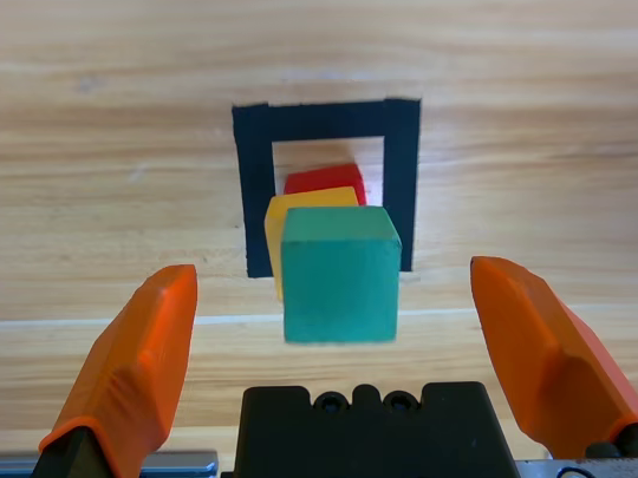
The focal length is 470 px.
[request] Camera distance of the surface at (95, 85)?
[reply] 249 millimetres, roughly.
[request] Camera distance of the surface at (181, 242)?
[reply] 281 millimetres, roughly.
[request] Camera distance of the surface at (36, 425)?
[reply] 329 millimetres, roughly.
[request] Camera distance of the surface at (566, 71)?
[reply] 250 millimetres, roughly.
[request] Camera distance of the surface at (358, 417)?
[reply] 75 millimetres, roughly.
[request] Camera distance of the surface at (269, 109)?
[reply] 255 millimetres, roughly.
